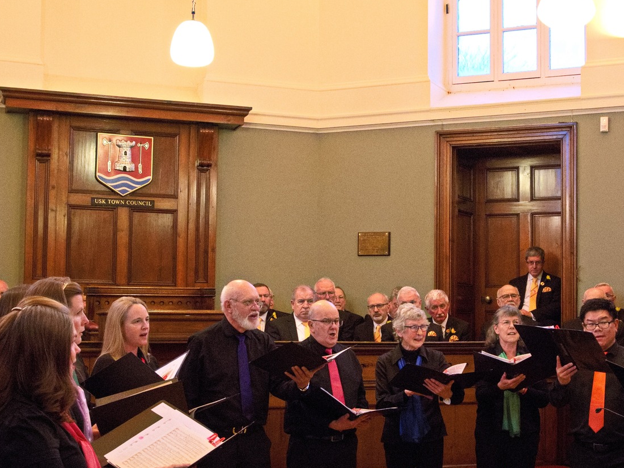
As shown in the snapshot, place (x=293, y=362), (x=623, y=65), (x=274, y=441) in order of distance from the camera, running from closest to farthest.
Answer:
(x=293, y=362), (x=274, y=441), (x=623, y=65)

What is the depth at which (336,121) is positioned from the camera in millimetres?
9193

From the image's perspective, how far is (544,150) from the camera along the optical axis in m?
8.81

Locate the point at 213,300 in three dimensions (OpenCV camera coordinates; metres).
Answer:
(-0.90, 0.62, 8.78)

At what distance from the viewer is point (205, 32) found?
8.06 metres

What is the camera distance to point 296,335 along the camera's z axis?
24.2 feet

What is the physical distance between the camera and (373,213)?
901 cm

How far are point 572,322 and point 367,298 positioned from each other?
2.13 metres

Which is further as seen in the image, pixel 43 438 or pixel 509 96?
pixel 509 96

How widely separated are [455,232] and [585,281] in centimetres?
135

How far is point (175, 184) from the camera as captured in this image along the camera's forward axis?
29.1 feet

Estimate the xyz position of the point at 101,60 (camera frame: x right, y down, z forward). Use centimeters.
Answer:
(-196, -163, 903)

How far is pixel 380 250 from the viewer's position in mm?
8906

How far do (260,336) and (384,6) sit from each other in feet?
17.8

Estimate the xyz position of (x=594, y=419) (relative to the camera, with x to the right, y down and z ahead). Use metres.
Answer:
(1.29, 0.85, 4.14)

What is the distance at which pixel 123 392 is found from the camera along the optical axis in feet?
10.7

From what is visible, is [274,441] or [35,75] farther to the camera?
[35,75]

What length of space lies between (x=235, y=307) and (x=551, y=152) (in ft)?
17.4

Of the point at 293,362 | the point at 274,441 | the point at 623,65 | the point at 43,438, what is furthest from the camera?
the point at 623,65

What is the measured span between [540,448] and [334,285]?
2872mm

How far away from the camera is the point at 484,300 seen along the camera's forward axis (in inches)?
359

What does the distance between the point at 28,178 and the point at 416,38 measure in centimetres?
378

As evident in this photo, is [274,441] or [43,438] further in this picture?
[274,441]
